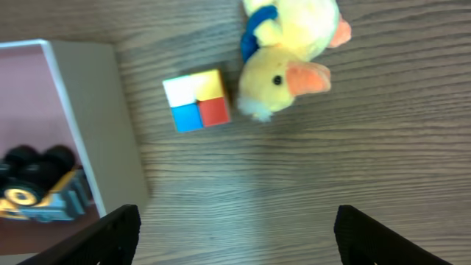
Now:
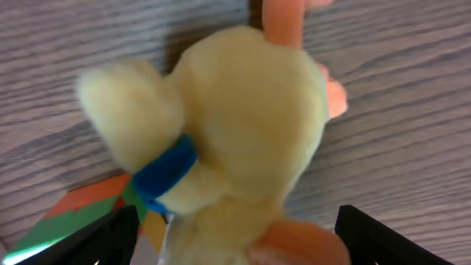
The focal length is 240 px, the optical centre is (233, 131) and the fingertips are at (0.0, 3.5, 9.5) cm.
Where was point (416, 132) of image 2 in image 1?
[393, 65]
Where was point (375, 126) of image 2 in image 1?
[368, 57]
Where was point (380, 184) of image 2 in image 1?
[369, 99]
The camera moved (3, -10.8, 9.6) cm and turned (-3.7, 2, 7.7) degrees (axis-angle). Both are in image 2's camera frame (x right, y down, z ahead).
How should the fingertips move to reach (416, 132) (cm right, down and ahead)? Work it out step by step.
Same point in image 1: (393, 65)
Lens distortion: small
Without the rotation = (393, 65) rotated by (3.7, -2, -7.7) degrees = (373, 29)
Shift in y = 29 - 132 = -103 px
Pixels from centre = 29 - 131 = -102 px
Depth = (focal length × move down - pixels from centre × move ahead) / shift = (240 × (-10.8) - (-102) × 9.6) / (-103) = (-2592 - (-979.2)) / (-103) = -1612.8 / (-103) = 15.7 cm
Right of the camera ≈ 12.2 cm
Down from the camera ≈ 0.1 cm
Offset = (right, down, depth) - fingertips = (12.2, 0.1, 15.7) - (0.0, 3.5, 9.5) = (12.2, -3.4, 6.2) cm
If I closed now, would that point be between the fingertips? no
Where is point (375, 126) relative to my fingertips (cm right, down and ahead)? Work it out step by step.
Same point in image 1: (368, 57)
Lens distortion: small
Without the rotation = (368, 57) rotated by (3.7, -2, -7.7) degrees = (348, 24)
Shift in y = 24 - 126 = -102 px
Pixels from centre = 24 - 131 = -107 px
Depth = (focal length × move down - pixels from centre × move ahead) / shift = (240 × (-10.8) - (-107) × 9.6) / (-102) = (-2592 - (-1027.2)) / (-102) = -1564.8 / (-102) = 15.3 cm
Right of the camera = (x - centre x) × depth / focal length = (375 - 233) × 15.3 / 240 = 9.1 cm
Down from the camera = (y - centre y) × depth / focal length = (126 - 131) × 15.3 / 240 = -0.3 cm
Offset = (right, down, depth) - fingertips = (9.1, -0.3, 15.3) - (0.0, 3.5, 9.5) = (9.1, -3.8, 5.8) cm
If I closed now, would that point be between the fingertips? no
